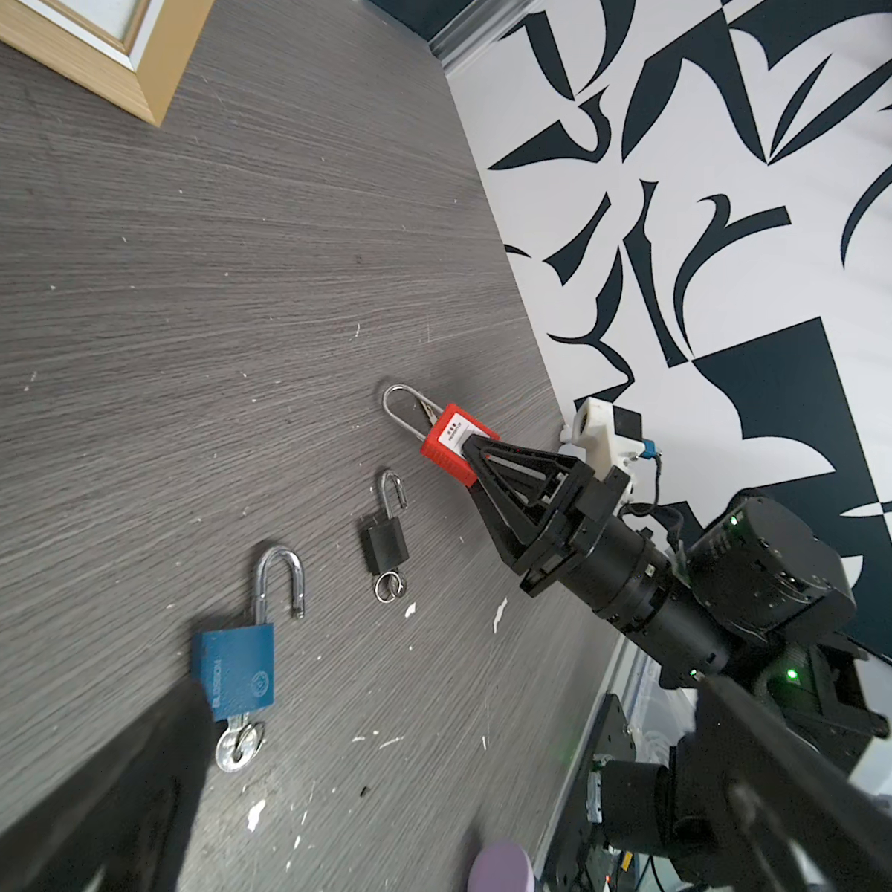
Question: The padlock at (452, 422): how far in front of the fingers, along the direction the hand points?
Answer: 26.1 cm

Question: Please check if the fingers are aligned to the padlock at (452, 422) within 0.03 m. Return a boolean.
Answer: false

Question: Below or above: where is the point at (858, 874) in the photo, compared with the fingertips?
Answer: below

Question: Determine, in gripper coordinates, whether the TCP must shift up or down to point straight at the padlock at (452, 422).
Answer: down

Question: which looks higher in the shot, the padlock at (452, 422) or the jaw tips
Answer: the padlock at (452, 422)

